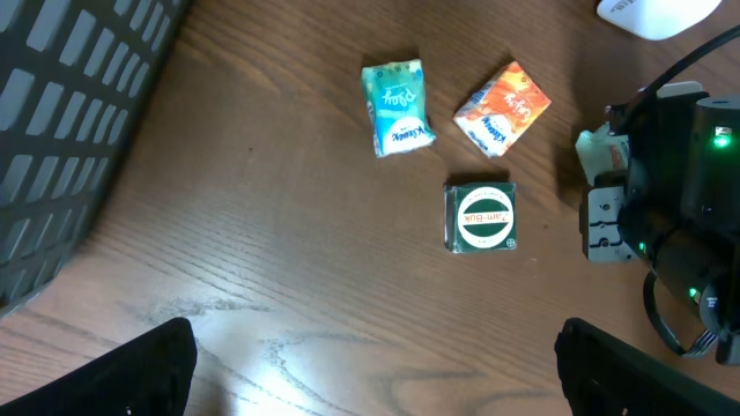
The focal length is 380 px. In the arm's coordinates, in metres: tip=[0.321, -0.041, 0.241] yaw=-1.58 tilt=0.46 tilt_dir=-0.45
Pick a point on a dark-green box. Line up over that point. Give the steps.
Dark-green box: at (479, 202)
Going straight down, the gripper lands at: (314, 233)
Gap right in the picture ≈ 0.146 m
Gap up in the picture ≈ 0.030 m
Picture right, in the arm's axes = (cos(yaw), sin(yaw)) = (cos(-1.58), sin(-1.58)) = (-0.009, -1.000)
Picture up, in the arm's axes = (-sin(yaw), cos(yaw)) = (1.000, -0.009)
Move = gap right × picture right + gap up × picture up = 0.146 × (-0.009, -1.000) + 0.030 × (1.000, -0.009) = (0.029, -0.146) m
Target = tip + move = (0.321, -0.041) + (0.029, -0.146) = (0.350, -0.187) m
Length of the move = √(0.029² + (-0.146)²) = 0.149 m
Lined up already (within 0.02 m)? 0.149 ≥ 0.02, so no
